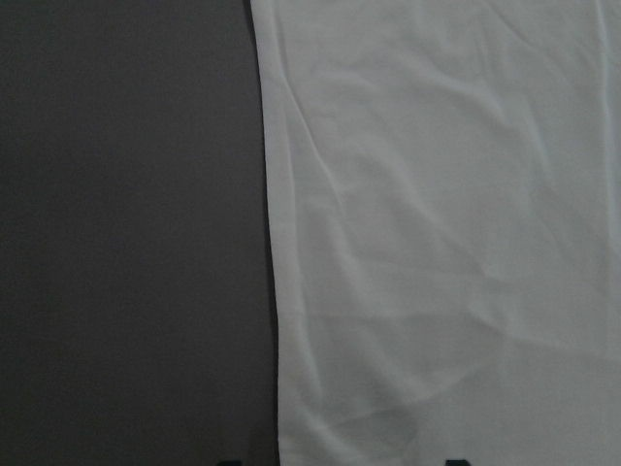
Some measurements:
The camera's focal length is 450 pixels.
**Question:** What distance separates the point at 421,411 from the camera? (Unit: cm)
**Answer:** 16.7

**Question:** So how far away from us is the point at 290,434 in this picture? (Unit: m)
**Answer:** 0.160

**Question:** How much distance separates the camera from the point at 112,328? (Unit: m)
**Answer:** 0.159

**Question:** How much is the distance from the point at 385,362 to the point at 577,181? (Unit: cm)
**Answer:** 11.7

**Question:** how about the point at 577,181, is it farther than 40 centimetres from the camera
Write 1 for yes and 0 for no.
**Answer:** 0

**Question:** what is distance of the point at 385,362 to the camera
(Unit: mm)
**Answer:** 167

